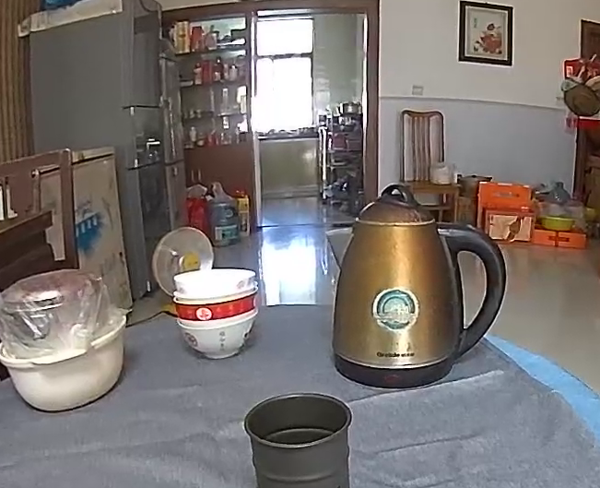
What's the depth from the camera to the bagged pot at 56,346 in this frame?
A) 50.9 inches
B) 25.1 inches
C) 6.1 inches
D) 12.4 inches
B
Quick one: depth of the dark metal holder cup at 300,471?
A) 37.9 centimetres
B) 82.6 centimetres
A
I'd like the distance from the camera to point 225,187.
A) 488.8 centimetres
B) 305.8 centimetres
A
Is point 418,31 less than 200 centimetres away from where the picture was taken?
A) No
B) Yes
A
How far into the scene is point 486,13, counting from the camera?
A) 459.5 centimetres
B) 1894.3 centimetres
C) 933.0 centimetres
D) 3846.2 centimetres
A
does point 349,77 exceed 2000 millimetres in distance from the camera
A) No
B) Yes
B
